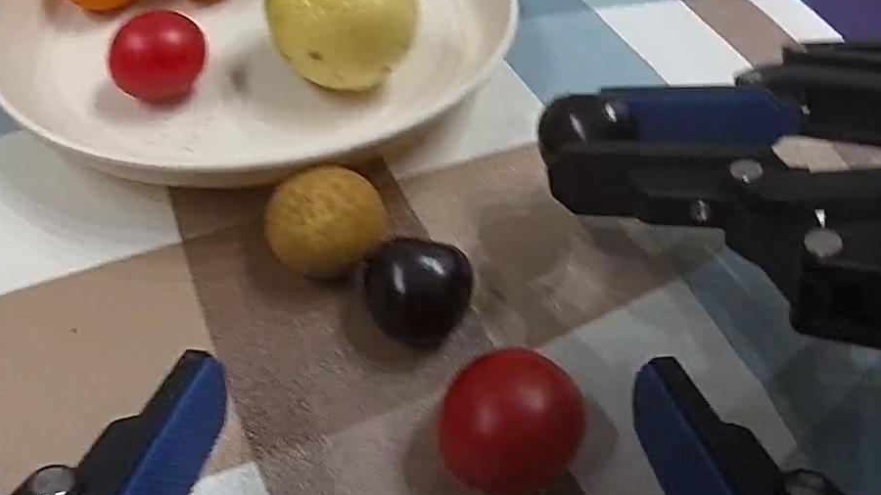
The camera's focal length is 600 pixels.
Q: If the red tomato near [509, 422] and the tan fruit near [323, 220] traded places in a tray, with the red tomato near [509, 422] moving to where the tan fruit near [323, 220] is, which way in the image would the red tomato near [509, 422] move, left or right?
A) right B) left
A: B)
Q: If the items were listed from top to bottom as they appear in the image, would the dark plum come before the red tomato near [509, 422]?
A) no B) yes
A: B)
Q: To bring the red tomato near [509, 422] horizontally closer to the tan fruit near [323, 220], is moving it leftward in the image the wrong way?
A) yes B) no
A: B)
